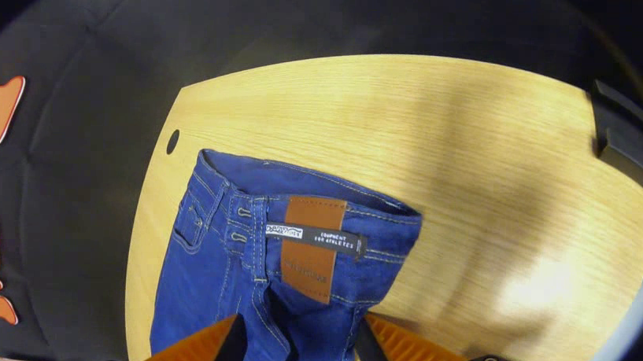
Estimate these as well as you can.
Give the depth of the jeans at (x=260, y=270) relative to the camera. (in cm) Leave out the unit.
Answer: 14
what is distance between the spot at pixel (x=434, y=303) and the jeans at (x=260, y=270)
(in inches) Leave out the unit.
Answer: 4
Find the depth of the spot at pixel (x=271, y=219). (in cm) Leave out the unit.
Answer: 15
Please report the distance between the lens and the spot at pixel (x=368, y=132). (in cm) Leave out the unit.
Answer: 17
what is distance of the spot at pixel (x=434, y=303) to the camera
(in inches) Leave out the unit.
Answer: 4
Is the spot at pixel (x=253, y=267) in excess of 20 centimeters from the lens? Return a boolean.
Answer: false
